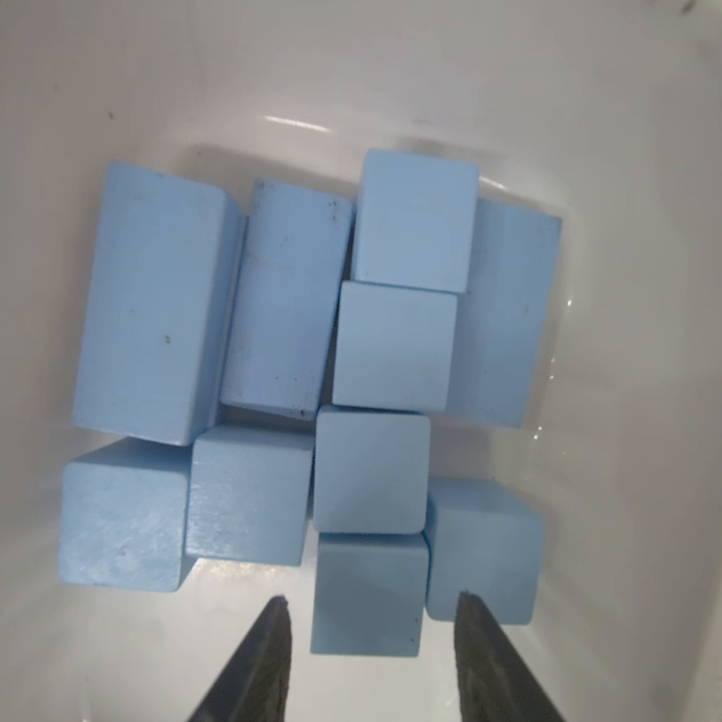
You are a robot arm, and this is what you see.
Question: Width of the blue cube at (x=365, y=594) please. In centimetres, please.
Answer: approximately 2.9 cm

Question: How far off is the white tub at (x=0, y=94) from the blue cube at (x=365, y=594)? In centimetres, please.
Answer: approximately 12.7 cm

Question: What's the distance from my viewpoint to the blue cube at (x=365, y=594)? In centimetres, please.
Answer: approximately 10.8 cm

